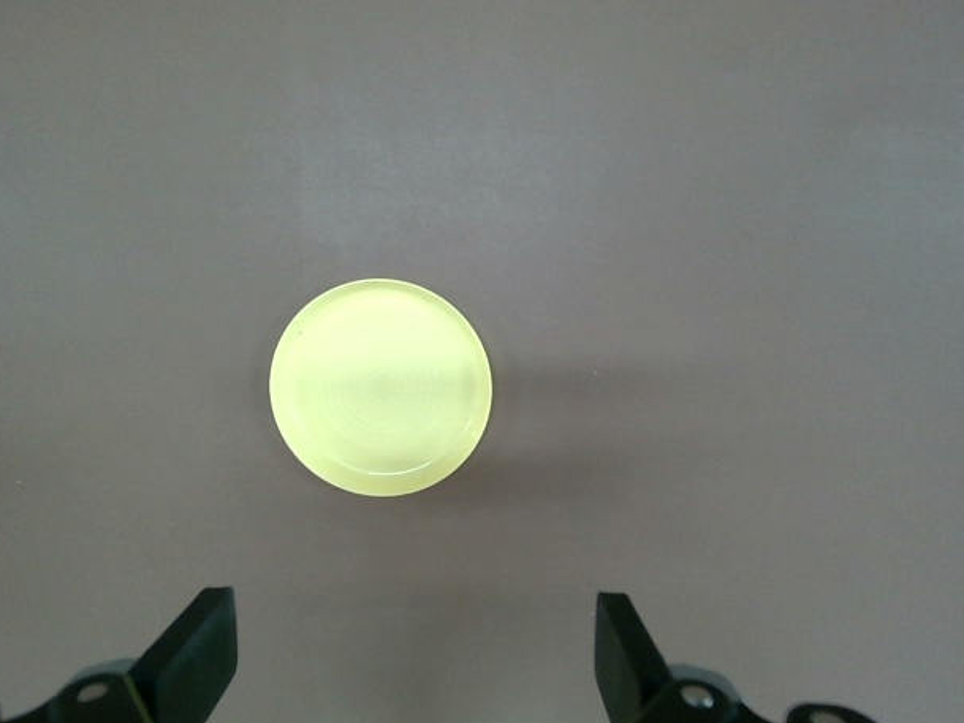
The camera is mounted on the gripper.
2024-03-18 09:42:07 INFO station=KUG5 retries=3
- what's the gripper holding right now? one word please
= nothing
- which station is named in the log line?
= station KUG5
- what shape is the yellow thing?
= it's round, like a flat disc with a rim.
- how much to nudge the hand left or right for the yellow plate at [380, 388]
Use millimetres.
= 55 to the left
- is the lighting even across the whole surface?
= no, there are some brighter patches and soft shadows on it.
